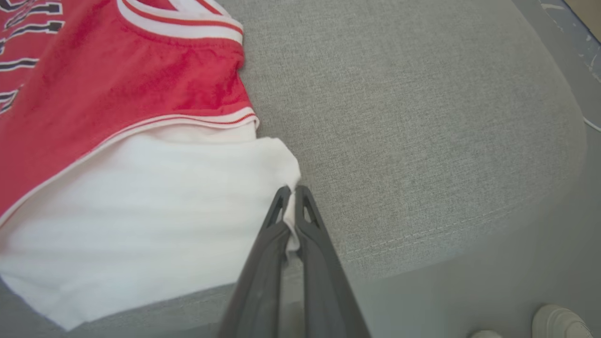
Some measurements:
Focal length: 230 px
1. How much farther from the viewer is the spot at (522, 58) than the spot at (238, 123)? A rough figure will do. Spell it out.
Four centimetres
2. quick q: the spot at (339, 90) farther from cam than the white sleeve at (140, 211)? (yes/no)
Yes
3. Compare the depth of the spot at (111, 124) and the spot at (243, 12). Which is farther?
The spot at (243, 12)
4. What is the distance between the white sleeve at (140, 211) and the spot at (96, 116), measured point to point? A rough figure will do. Spell it out.
Seven centimetres
